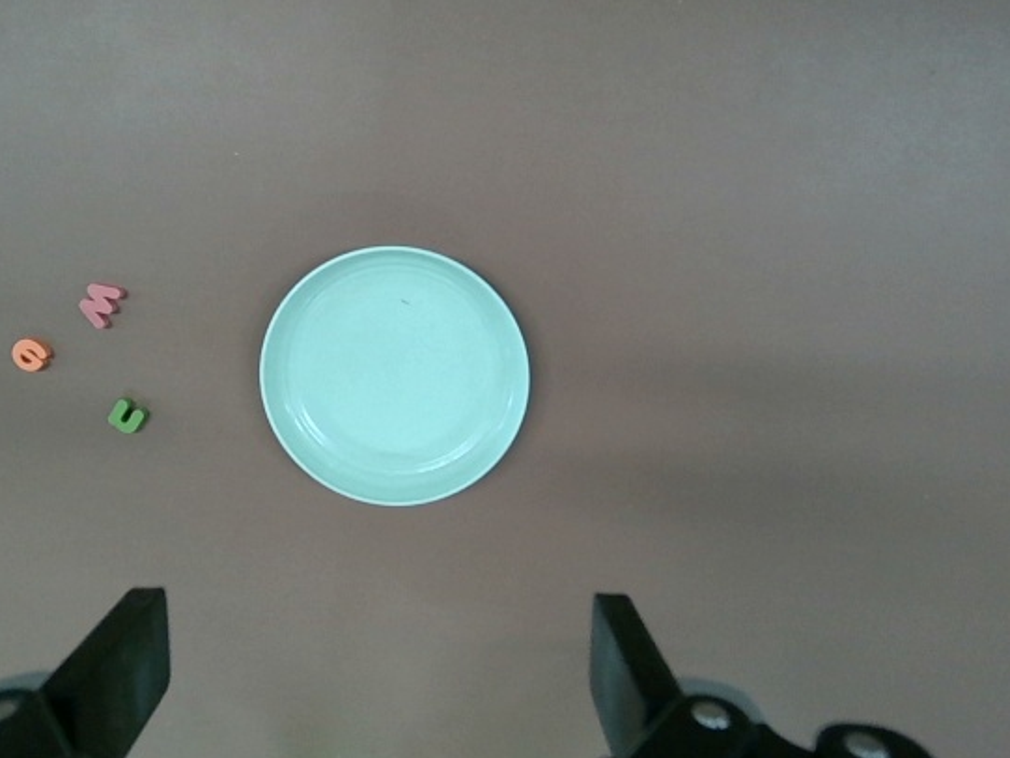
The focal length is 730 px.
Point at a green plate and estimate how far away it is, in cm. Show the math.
Location: (394, 363)
Endpoints: (260, 376), (529, 376)
Size in pixels = 529 - 260 = 269 px
Physical size ≈ 19.8 cm
Distance = focal length × physical size / size in pixels = 730 × 19.8 / 269 = 53.7 cm
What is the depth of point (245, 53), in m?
0.507
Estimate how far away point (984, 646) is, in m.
0.583
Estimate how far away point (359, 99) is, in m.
0.511
